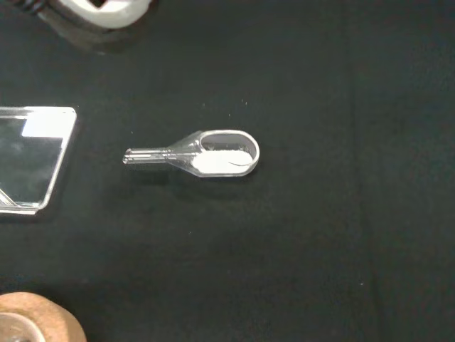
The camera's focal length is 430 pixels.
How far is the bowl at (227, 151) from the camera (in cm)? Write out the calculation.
Physical size ≈ 10.7 cm
Edge pixels: (123, 155), (259, 152)
Apparent size = √((259 − 123)² + (155 − 152)²) = 136 px
Distance = focal length × physical size ÷ apparent size = 430 × 10.7 ÷ 136 = 33.8 cm
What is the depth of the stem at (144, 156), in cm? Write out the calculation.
Physical size ≈ 3.6 cm
Edge pixels: (123, 157), (167, 155)
Apparent size = √((167 − 123)² + (157 − 155)²) = 44 px
Distance = focal length × physical size ÷ apparent size = 430 × 3.6 ÷ 44 = 35.2 cm
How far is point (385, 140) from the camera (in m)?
0.34
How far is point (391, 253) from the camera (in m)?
0.29
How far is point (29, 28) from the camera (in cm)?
44.8
